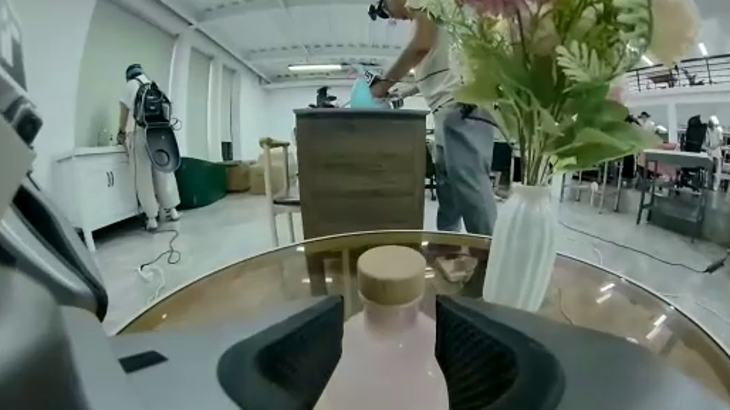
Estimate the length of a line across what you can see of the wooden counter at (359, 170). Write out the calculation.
True size: about 44.7 cm
Edge pixels: (299, 174), (424, 167)
Size in pixels = sqrt((424 - 299)^2 + (174 - 167)^2) = 125 px
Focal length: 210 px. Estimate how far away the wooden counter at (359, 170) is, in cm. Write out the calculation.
Distance = focal length * true size / size in pixels = 210 * 44.7 / 125 = 75.1 cm
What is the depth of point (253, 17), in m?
2.412
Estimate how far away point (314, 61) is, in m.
3.942
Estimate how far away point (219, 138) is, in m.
3.243
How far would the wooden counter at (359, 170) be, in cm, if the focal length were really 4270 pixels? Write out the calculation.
Distance = focal length * true size / size in pixels = 4270 * 44.7 / 125 = 1527.0 cm
